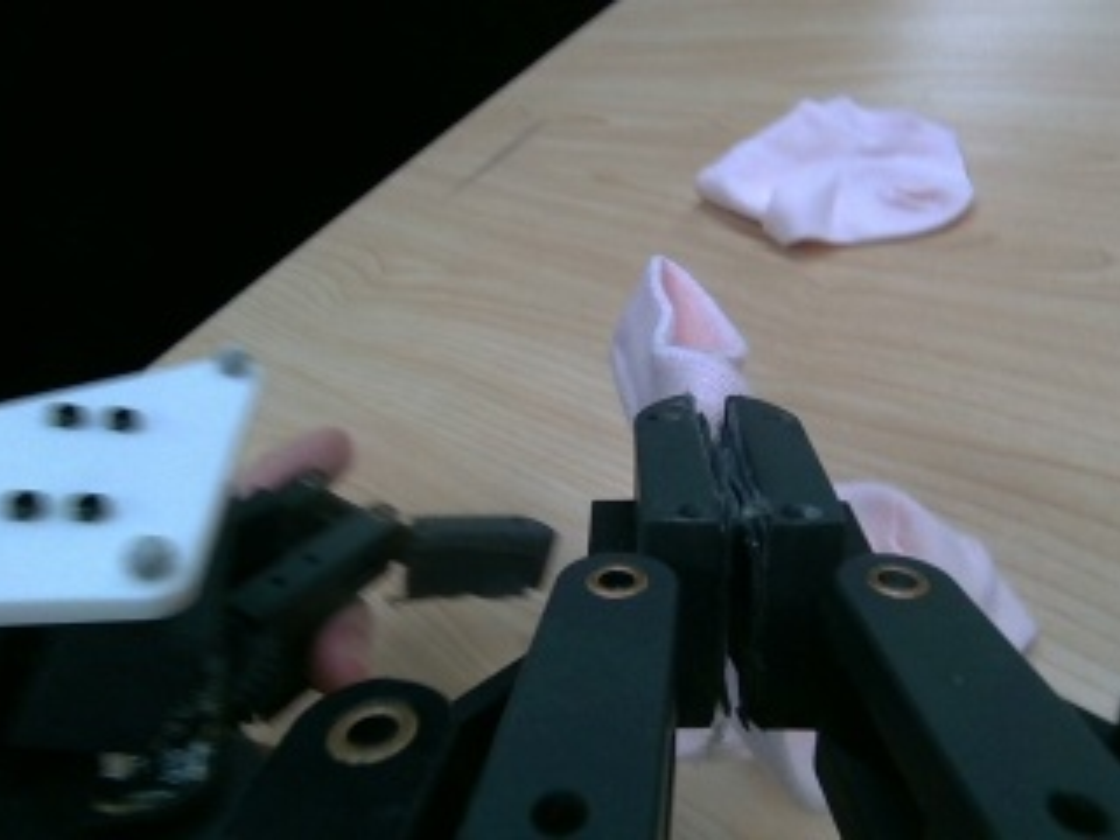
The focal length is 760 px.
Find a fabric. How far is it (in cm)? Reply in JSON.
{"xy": [845, 176], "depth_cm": 33.0}
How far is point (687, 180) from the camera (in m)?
0.39
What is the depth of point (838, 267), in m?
0.31
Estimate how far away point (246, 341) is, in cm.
41.2
